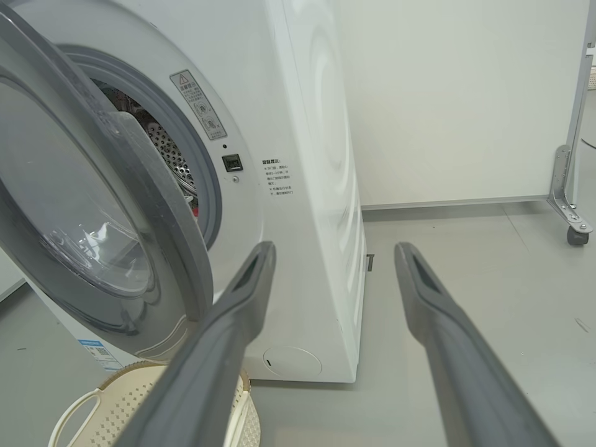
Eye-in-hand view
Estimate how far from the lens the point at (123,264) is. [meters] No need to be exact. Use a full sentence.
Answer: The camera is separated from the point at (123,264) by 0.51 meters.
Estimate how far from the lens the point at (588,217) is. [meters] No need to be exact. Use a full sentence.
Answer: The camera is separated from the point at (588,217) by 0.83 meters.
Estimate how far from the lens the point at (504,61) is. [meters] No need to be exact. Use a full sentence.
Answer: The camera is separated from the point at (504,61) by 0.71 meters.
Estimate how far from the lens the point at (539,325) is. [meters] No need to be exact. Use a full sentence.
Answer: The camera is separated from the point at (539,325) by 0.57 meters.
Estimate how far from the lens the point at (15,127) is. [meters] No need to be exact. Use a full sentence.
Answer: The camera is separated from the point at (15,127) by 0.44 meters.
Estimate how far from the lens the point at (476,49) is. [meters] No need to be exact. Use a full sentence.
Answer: The camera is separated from the point at (476,49) by 0.71 meters.
